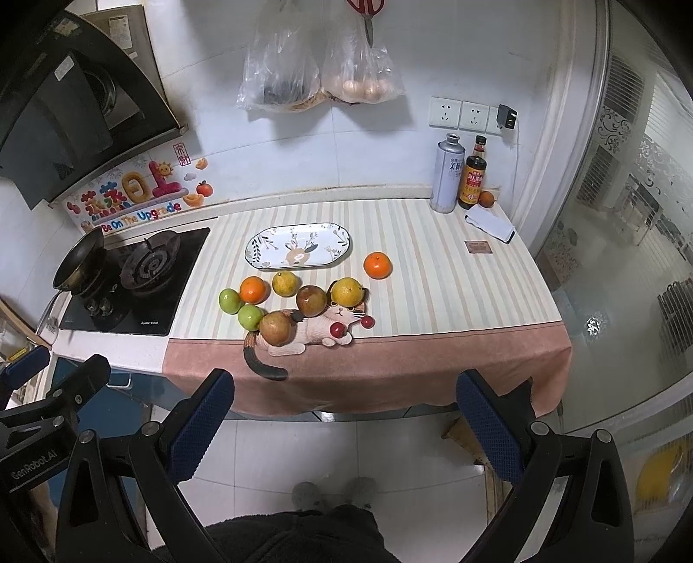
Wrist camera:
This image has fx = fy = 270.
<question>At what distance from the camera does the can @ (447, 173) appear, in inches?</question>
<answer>Depth: 26 in.</answer>
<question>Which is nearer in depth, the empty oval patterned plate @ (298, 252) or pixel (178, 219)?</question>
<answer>the empty oval patterned plate @ (298, 252)</answer>
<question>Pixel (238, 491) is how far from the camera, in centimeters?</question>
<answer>About 93 cm.</answer>
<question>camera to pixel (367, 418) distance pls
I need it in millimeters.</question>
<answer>1121 mm, roughly.</answer>
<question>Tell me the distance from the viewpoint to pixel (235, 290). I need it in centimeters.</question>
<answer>About 63 cm from the camera.</answer>
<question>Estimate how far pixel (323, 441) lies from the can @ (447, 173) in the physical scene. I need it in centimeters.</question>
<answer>I'd say 116 cm.</answer>
